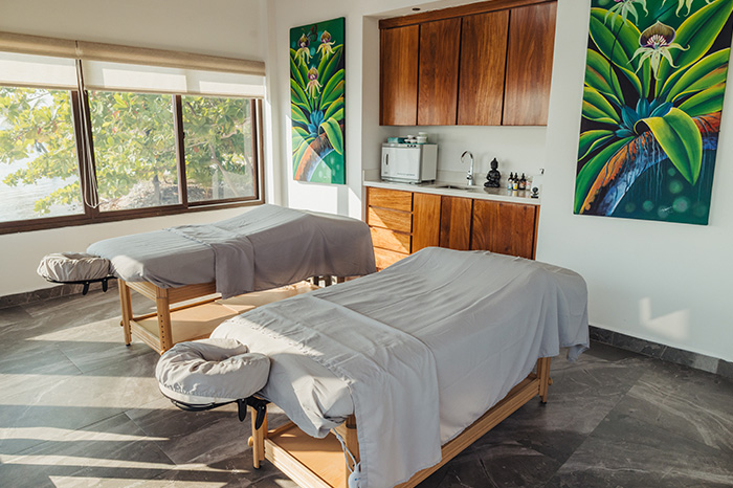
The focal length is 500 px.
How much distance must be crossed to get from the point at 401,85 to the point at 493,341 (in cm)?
322

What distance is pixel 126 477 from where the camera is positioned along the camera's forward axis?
2084 millimetres

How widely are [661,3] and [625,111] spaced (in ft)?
2.01

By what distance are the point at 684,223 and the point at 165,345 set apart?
3.17 metres

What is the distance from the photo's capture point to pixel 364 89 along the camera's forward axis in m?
4.70

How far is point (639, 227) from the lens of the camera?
3.17 m

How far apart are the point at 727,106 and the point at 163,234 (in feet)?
11.7

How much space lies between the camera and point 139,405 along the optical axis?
262 centimetres

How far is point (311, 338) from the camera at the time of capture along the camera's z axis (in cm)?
187

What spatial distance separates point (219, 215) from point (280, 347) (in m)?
3.76

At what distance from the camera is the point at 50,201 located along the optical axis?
424 cm

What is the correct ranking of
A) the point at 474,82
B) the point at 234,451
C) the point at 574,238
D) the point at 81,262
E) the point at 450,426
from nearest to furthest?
the point at 450,426
the point at 234,451
the point at 81,262
the point at 574,238
the point at 474,82

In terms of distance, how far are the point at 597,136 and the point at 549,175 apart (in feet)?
1.33

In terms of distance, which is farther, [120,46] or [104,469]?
[120,46]

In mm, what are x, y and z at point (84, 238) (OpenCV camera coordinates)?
(-2474, -50, 4395)

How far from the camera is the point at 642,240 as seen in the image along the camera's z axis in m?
3.17

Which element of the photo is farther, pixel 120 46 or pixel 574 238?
pixel 120 46

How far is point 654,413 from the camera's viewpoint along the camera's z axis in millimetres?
2580

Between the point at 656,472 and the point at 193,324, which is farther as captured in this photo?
the point at 193,324

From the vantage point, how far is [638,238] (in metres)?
3.18

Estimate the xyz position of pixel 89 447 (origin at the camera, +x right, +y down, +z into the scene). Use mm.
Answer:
(-1262, 928, 2283)

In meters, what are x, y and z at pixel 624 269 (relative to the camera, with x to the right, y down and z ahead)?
(1.68, 0.17, 3.27)

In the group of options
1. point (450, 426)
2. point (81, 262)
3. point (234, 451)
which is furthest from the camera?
point (81, 262)
